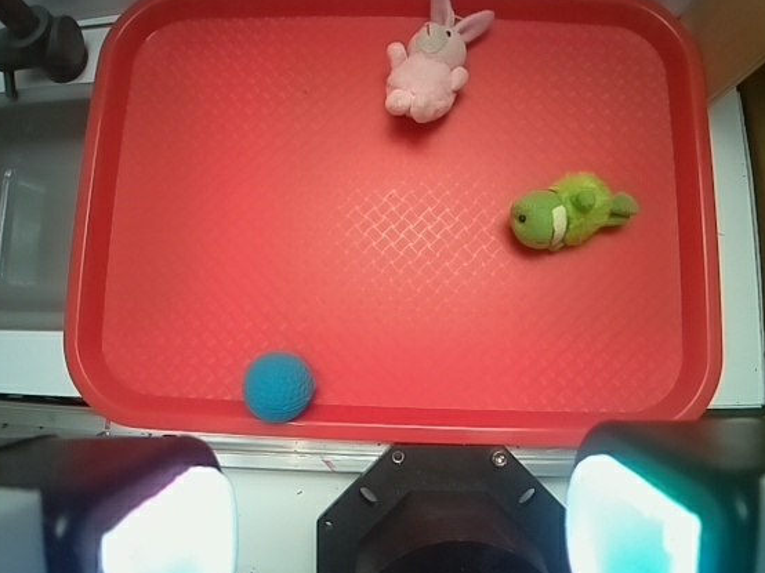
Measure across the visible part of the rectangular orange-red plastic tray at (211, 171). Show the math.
Actual size ≈ 41.6 cm
Opposite edges: (79, 204), (714, 219)
Size in pixels = √((714 − 79)² + (219 − 204)²) = 635 px
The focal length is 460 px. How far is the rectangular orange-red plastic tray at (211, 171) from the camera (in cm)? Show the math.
Distance = focal length × actual size ÷ size in pixels = 460 × 41.6 ÷ 635 = 30.1 cm
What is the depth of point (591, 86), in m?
0.305
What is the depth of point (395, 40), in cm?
30.9
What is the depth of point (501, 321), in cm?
29.3
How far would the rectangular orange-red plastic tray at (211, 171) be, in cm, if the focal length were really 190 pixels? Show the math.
Distance = focal length × actual size ÷ size in pixels = 190 × 41.6 ÷ 635 = 12.4 cm
